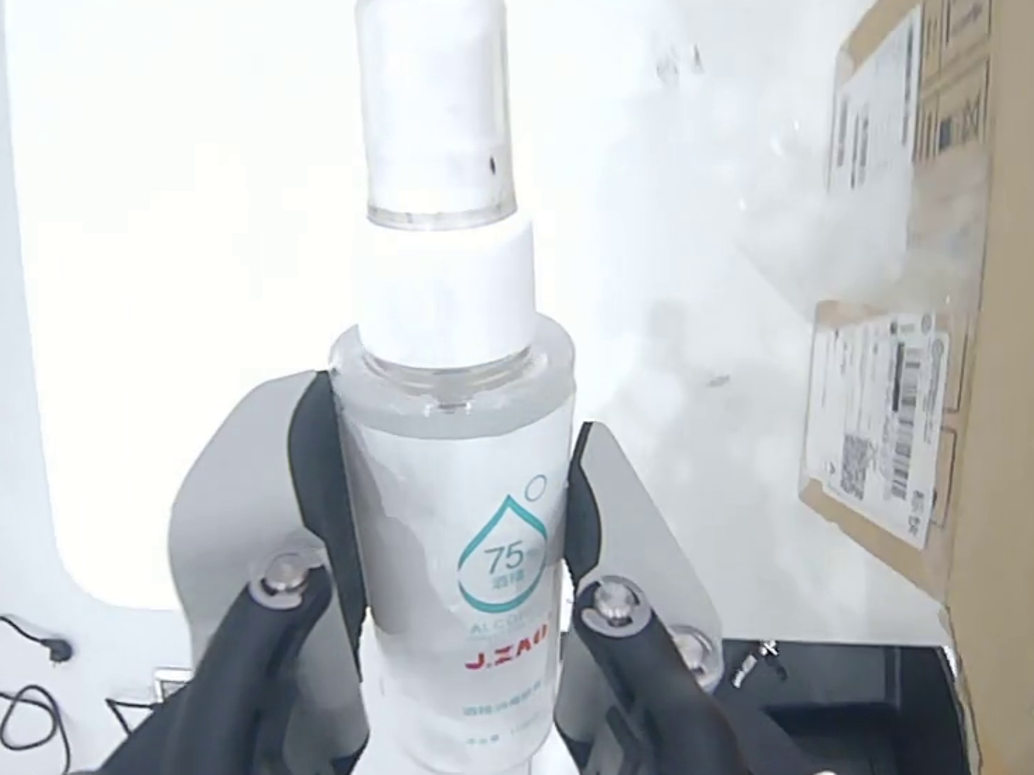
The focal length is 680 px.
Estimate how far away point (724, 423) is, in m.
0.35
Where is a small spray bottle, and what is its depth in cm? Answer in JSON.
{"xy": [453, 381], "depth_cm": 10.2}
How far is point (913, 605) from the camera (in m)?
0.36
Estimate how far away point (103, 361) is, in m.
0.39
